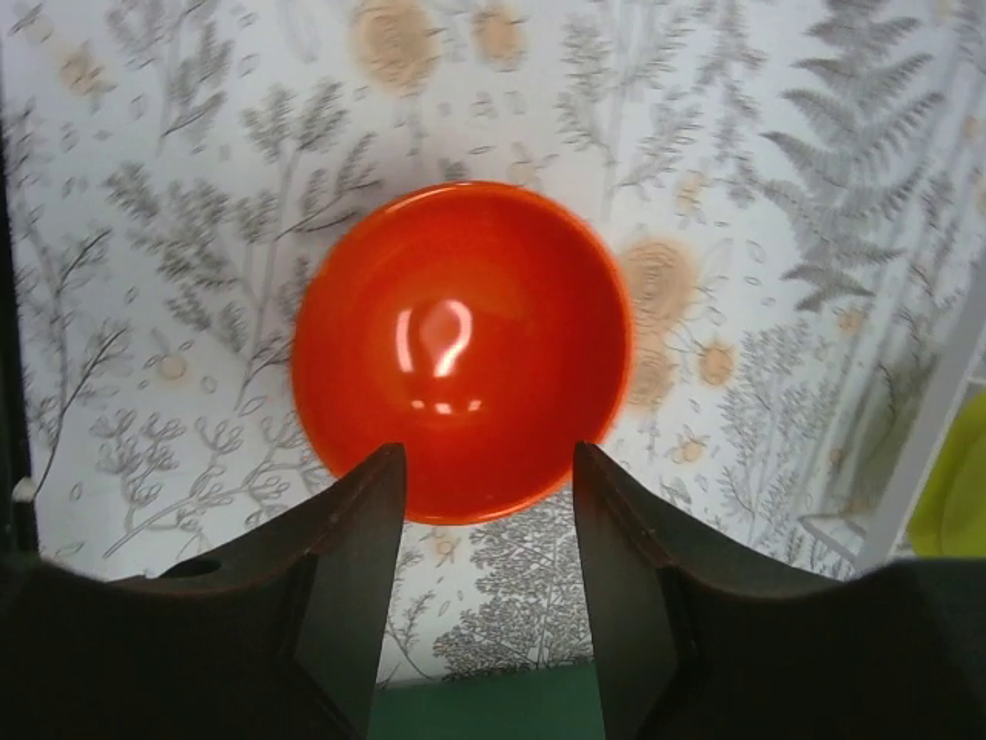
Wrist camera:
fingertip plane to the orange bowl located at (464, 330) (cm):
8
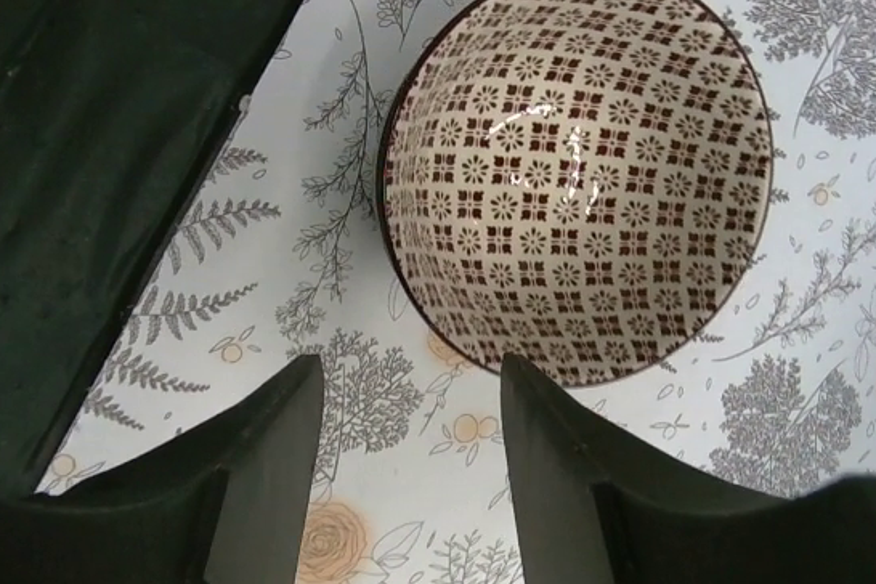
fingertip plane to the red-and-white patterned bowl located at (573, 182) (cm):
9
